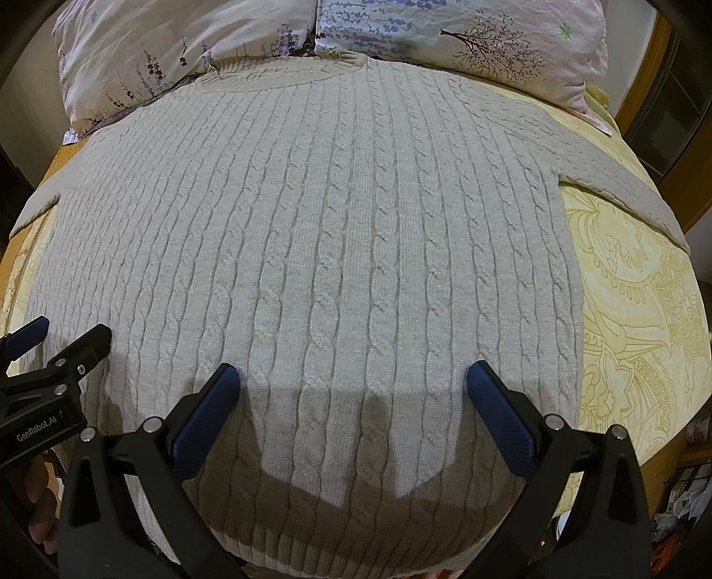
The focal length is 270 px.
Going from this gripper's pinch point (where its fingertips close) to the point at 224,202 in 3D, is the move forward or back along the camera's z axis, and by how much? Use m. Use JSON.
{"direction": "forward", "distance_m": 0.026}

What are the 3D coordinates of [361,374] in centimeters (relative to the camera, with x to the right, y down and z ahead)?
(0.3, 3.6, 11.6)

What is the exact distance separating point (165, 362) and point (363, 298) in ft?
0.357

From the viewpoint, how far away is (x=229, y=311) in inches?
4.99

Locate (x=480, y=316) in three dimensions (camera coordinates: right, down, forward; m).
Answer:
(0.062, 0.012, 0.127)

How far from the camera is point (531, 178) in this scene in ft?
0.560

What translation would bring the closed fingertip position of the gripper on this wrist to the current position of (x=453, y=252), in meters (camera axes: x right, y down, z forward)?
(0.052, -0.058, 0.012)

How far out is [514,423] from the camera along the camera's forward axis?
0.071m

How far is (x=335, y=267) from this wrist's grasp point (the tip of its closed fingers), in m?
0.050

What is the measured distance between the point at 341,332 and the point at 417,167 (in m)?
0.120

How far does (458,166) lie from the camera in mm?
170

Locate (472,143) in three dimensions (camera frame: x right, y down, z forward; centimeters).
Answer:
(9.5, -12.1, 18.5)

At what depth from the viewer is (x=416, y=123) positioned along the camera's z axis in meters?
0.189

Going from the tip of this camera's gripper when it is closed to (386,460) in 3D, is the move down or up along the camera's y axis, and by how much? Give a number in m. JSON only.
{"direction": "down", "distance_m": 0.035}

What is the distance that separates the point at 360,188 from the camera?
15.8 centimetres

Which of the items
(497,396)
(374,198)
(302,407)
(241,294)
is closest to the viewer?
(497,396)

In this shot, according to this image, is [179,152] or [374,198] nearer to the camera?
[374,198]

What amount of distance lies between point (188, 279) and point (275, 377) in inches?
2.97

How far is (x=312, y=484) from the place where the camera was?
0.097 m

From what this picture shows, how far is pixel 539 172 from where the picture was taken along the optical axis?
0.577 feet

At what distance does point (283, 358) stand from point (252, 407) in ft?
0.091

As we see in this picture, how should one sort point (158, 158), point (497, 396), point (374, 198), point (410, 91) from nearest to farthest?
point (497, 396) < point (374, 198) < point (158, 158) < point (410, 91)

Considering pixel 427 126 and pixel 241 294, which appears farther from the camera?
pixel 427 126

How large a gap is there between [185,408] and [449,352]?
0.112 m

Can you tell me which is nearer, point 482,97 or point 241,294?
point 241,294

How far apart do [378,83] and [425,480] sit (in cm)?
31.7

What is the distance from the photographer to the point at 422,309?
12.8 cm
